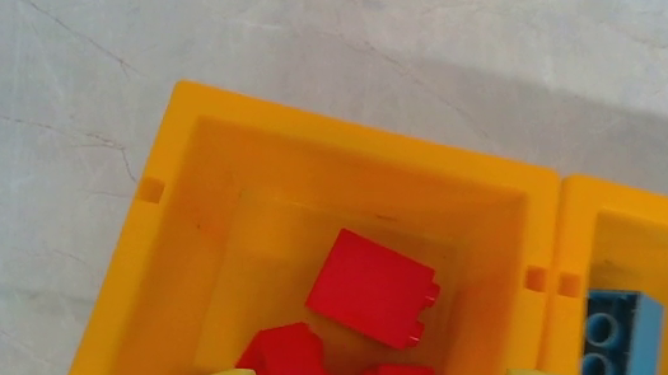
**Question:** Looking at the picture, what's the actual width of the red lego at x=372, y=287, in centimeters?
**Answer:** approximately 3.9 cm

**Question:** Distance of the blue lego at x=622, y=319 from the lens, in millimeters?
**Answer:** approximately 189 mm

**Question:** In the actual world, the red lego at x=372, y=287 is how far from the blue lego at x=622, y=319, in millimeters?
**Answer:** approximately 97 mm

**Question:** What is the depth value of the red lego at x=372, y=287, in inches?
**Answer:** approximately 7.1 in

